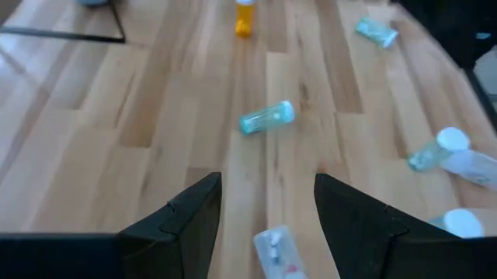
Q1. Is the separation between the blue-green bottle at (267, 117) and the tool tip below 40 cm?
A) No B) Yes
A1. B

